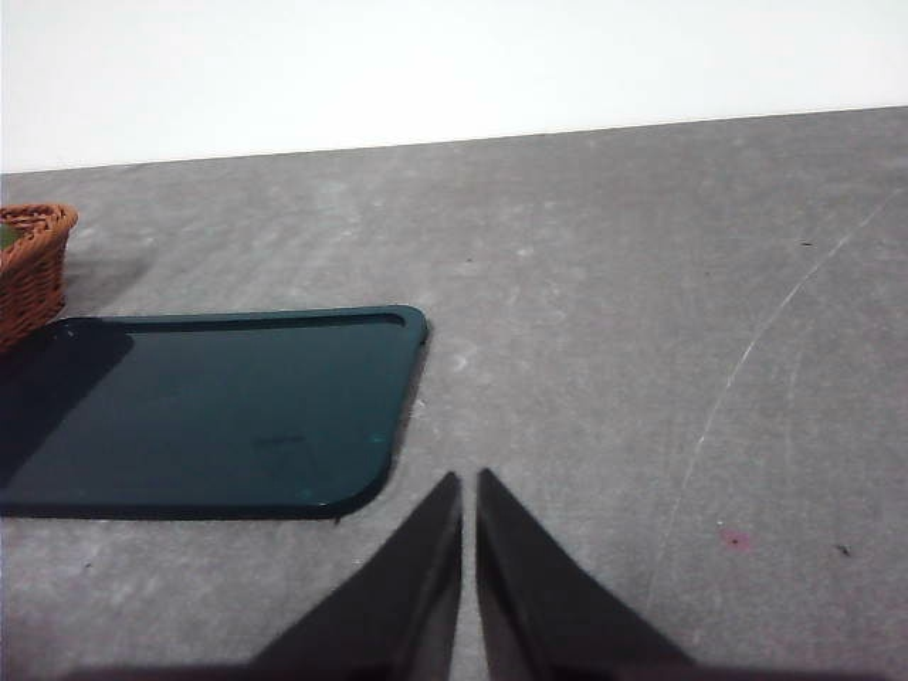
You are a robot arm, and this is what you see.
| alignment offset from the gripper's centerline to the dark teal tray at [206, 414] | 135mm left and 86mm down |
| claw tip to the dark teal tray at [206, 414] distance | 251mm |
